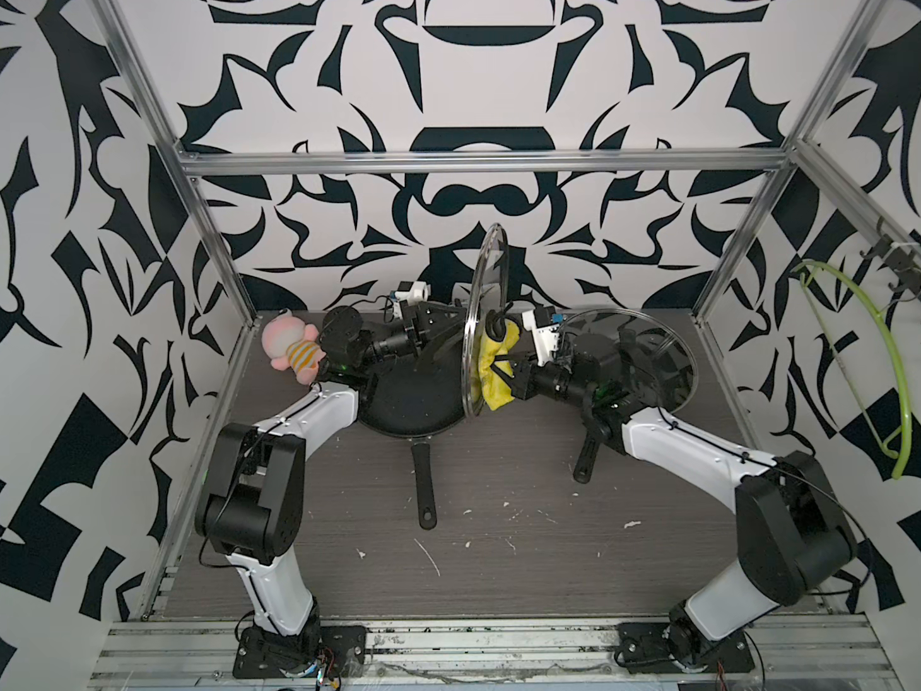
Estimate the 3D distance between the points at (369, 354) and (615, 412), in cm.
36.9
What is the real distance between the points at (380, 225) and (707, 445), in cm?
81.5
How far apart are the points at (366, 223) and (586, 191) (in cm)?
48.8
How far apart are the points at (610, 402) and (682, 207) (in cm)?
60.5
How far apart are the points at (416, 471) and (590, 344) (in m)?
0.387
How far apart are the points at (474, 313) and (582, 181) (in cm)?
56.2
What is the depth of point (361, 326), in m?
0.668
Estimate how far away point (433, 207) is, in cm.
104.9
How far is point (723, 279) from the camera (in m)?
1.167
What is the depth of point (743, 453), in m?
0.509
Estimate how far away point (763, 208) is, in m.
1.017
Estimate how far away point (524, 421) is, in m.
1.031
